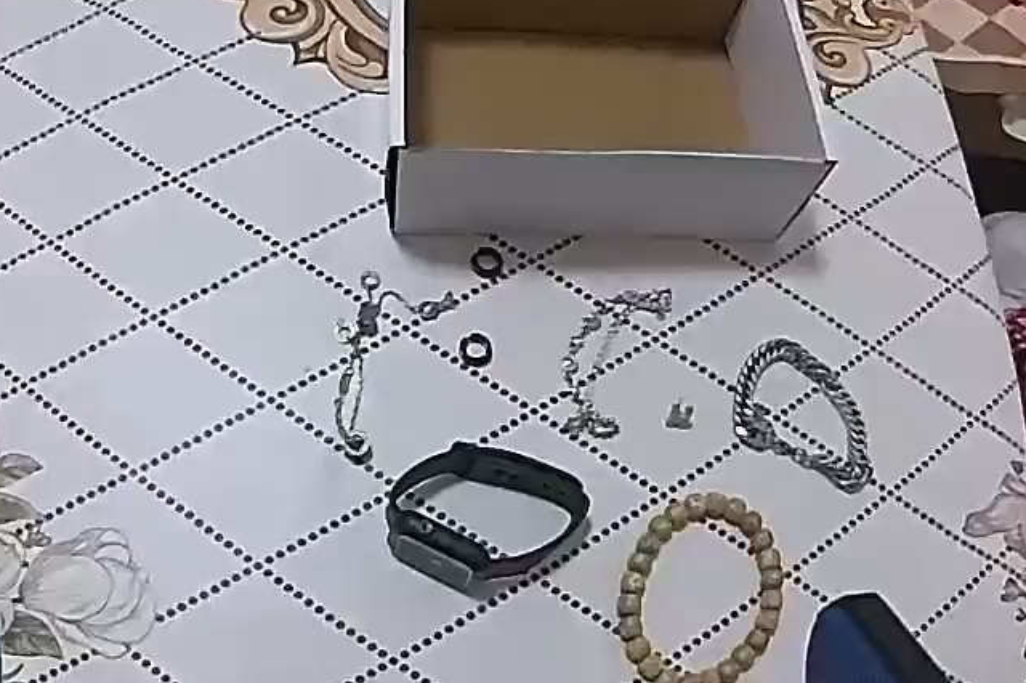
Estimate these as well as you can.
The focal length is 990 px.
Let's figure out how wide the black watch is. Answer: approximately 72mm
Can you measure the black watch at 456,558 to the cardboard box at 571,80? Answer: approximately 235mm
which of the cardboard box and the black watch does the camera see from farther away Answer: the cardboard box
